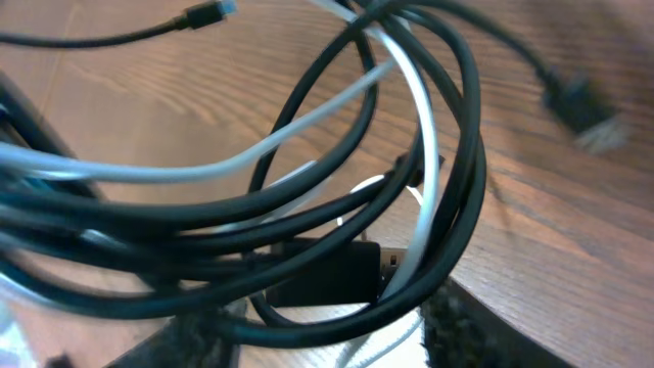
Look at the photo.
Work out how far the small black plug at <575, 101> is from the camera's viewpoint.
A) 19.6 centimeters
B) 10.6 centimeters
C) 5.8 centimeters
A)

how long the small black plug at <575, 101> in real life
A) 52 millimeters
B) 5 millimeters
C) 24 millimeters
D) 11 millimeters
A)

